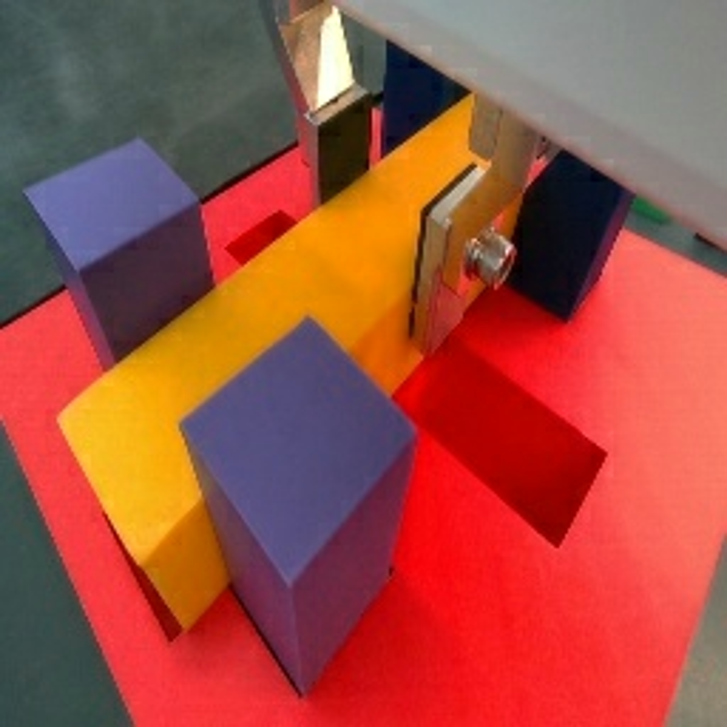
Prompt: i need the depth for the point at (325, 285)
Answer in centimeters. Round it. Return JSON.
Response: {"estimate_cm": 12}

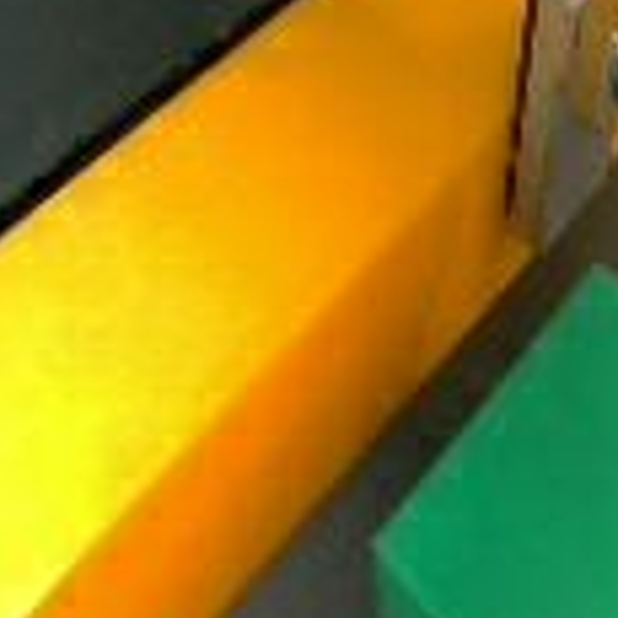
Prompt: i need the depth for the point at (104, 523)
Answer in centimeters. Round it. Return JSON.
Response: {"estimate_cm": 10}

